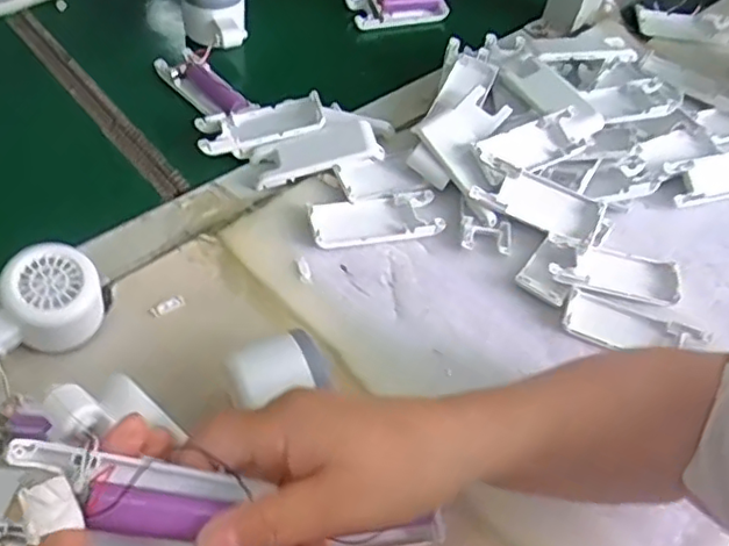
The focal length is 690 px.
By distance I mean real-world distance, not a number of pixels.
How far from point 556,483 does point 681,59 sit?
0.548 metres

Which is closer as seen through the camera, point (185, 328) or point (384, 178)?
point (185, 328)

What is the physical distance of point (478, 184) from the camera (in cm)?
55.4

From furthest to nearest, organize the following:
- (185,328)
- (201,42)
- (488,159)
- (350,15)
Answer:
1. (350,15)
2. (201,42)
3. (488,159)
4. (185,328)

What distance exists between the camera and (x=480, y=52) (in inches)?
26.22

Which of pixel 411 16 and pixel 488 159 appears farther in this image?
pixel 411 16

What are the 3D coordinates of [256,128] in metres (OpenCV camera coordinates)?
(-0.090, -0.120, 0.577)

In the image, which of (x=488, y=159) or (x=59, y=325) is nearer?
(x=59, y=325)

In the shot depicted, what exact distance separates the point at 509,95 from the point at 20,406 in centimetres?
47.0

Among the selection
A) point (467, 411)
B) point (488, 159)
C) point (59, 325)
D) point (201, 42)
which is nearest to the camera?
point (467, 411)

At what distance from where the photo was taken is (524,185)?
54.9 centimetres

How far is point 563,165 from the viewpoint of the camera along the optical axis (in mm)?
582

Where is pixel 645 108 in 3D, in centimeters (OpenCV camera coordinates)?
(24.6, -14.4, 61.9)

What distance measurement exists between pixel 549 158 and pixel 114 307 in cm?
36.0

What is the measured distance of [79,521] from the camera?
244 mm

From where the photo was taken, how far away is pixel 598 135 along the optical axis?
592 millimetres

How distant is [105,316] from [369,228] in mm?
204

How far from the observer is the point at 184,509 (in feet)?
0.881

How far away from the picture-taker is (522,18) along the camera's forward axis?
829 mm

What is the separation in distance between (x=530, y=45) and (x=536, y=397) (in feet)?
1.517

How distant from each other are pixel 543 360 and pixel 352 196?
19.1cm

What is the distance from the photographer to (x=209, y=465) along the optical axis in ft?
0.937

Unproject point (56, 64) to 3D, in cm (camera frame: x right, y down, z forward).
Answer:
(-27.8, -18.8, 62.4)
